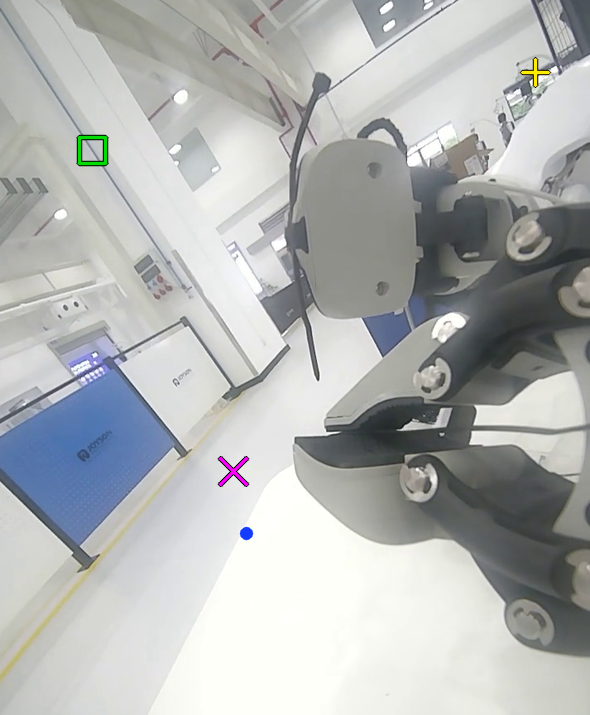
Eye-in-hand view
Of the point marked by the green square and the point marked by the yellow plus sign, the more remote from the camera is the point marked by the yellow plus sign.
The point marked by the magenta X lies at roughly 2.91 m from the camera.
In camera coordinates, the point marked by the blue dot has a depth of 0.56 m.
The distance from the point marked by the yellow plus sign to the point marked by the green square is 4.95 m.
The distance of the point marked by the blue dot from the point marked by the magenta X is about 2.45 m.
